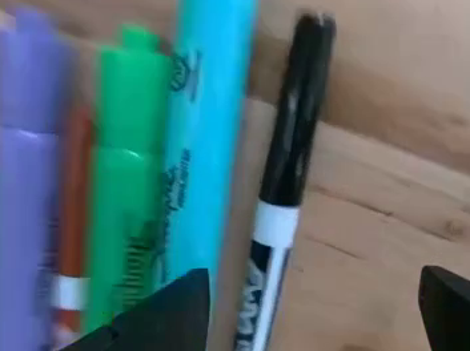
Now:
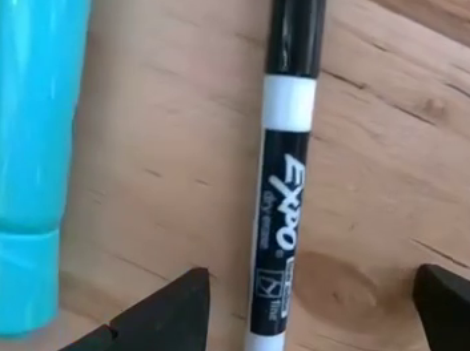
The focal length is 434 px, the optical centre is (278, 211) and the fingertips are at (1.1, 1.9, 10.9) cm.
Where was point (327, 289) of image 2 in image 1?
out of view
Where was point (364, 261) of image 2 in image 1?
out of view
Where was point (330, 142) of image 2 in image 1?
[365, 258]
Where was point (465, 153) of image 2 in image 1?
out of view
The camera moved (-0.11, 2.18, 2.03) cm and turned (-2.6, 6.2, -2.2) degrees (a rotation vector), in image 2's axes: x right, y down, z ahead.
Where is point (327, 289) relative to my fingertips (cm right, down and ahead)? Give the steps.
Match in image 1: out of view, so can't triangulate
Estimated depth: about 10.0 cm
Right of the camera = (x - centre x) * depth / focal length = (327 - 278) * 10.0 / 434 = 1.1 cm
Down from the camera = (y - centre y) * depth / focal length = (289 - 211) * 10.0 / 434 = 1.8 cm
Offset = (right, down, depth) - fingertips = (1.1, 1.8, 10.0) - (1.1, 1.9, 10.9) = (0.0, -0.1, -0.9) cm
Would closing now pinch that exact spot? yes
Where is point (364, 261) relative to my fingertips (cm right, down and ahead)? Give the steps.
Match in image 1: out of view, so can't triangulate
Estimated depth: about 9.9 cm
Right of the camera = (x - centre x) * depth / focal length = (364 - 278) * 9.9 / 434 = 2.0 cm
Down from the camera = (y - centre y) * depth / focal length = (261 - 211) * 9.9 / 434 = 1.1 cm
Offset = (right, down, depth) - fingertips = (2.0, 1.1, 9.9) - (1.1, 1.9, 10.9) = (0.9, -0.8, -1.0) cm
Would closing now pinch that exact spot? maybe
